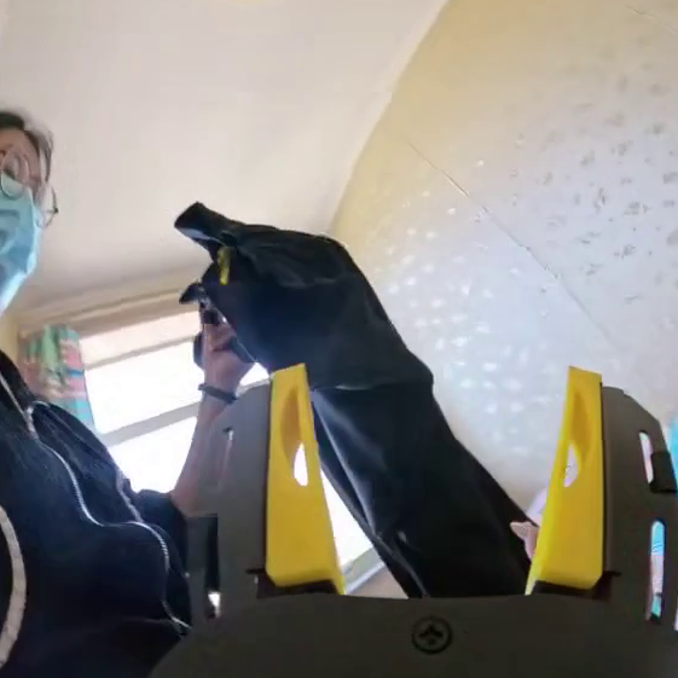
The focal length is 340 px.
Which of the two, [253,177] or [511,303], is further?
[253,177]

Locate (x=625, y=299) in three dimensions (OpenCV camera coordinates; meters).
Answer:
(1.051, -0.185, 0.955)

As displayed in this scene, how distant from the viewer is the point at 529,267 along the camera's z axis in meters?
1.300

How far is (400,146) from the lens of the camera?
1.828 metres

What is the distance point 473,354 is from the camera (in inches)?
65.72

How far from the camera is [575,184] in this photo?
105.1 centimetres

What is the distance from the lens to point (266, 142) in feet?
5.973

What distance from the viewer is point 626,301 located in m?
0.952

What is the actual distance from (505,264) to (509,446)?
95.8cm

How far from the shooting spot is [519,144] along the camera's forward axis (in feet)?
4.030

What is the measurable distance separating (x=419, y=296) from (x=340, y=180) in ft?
3.323

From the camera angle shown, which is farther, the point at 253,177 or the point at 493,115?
the point at 253,177

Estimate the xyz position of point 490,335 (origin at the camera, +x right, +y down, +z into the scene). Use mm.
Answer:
(737, -29, 1550)

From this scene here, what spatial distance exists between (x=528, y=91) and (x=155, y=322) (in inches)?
101.35

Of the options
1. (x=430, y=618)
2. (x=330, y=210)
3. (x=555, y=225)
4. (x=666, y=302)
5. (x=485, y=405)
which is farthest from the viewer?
(x=330, y=210)

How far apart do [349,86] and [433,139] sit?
23.32 inches

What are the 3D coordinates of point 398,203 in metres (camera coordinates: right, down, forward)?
(0.318, -0.809, 1.922)

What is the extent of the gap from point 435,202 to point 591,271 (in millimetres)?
910

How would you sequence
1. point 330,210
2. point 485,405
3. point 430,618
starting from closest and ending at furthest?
point 430,618 < point 485,405 < point 330,210

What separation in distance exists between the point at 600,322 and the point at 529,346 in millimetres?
361

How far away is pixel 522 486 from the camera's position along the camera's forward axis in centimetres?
153.0

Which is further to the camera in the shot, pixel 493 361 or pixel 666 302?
pixel 493 361

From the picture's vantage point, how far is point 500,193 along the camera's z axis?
53.51 inches
